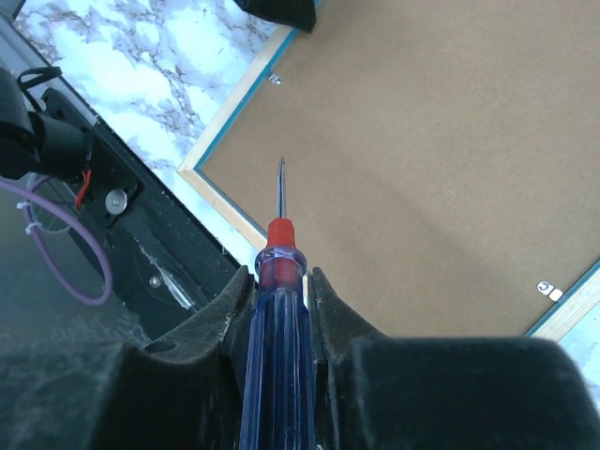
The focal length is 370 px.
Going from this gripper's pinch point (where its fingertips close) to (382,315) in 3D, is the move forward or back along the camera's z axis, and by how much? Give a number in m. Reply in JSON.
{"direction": "forward", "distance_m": 0.149}

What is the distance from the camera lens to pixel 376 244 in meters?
0.304

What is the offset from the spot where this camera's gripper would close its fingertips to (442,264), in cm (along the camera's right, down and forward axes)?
(11.5, 0.9, 13.6)

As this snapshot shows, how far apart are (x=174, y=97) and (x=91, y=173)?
5.21 inches

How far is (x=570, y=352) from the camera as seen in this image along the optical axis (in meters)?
0.262

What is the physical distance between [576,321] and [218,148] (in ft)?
1.061

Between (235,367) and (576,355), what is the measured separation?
0.958ft

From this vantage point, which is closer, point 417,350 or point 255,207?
point 417,350

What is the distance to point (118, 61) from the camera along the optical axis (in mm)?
425

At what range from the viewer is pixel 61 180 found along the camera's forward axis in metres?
0.419

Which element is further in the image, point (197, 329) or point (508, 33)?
point (508, 33)

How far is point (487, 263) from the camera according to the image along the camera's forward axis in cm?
27.5

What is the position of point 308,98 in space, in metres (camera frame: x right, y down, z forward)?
(0.005, -0.116, 0.331)

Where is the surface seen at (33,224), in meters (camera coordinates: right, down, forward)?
(-0.332, -0.004, 0.447)

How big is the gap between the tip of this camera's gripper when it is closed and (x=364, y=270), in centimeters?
16.7

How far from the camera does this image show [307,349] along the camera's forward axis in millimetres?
107

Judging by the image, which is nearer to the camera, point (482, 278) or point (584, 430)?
point (584, 430)

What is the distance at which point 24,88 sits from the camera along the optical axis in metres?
0.438

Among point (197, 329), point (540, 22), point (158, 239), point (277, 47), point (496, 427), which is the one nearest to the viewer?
point (496, 427)

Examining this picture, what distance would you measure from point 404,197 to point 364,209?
3.4cm

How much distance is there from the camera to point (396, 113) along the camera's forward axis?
30.4 centimetres

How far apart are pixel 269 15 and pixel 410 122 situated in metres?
0.145

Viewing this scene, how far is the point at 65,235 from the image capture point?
434 mm

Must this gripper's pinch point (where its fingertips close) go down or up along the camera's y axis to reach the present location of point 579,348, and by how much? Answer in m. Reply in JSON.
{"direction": "down", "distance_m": 0.067}

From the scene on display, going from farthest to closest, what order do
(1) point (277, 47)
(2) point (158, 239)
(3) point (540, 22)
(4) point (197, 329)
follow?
(2) point (158, 239) → (1) point (277, 47) → (3) point (540, 22) → (4) point (197, 329)

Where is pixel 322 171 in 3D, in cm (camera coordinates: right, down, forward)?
(1.7, -5.0, 32.3)

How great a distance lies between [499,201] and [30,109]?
0.539m
